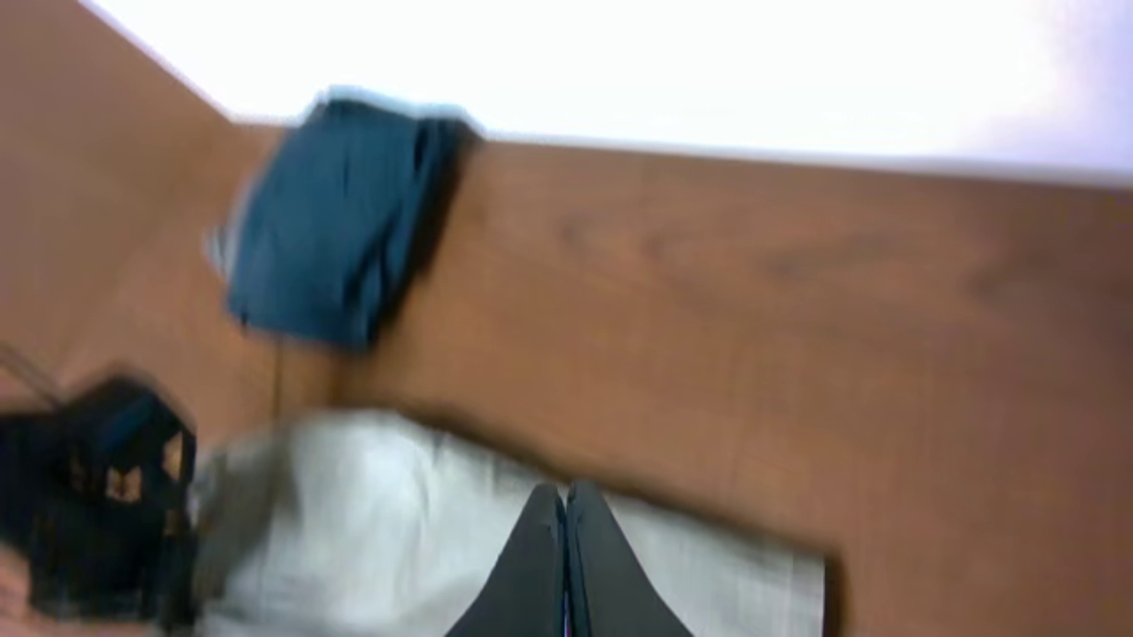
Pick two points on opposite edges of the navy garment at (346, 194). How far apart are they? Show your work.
Real size ≈ 26.4 cm
Edge pixels: (290, 333), (380, 110)
Size in the image = √((380 - 290)² + (333 - 110)²) = 240 px
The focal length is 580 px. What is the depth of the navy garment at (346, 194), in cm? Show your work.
Distance from the camera = focal length · real size / size in the image = 580 · 26.4 / 240 = 63.8 cm
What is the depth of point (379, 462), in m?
0.514
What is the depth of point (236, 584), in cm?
51.1
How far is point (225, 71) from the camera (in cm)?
78.4
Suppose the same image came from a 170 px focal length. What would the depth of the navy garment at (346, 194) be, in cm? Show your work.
Distance from the camera = focal length · real size / size in the image = 170 · 26.4 / 240 = 18.7 cm
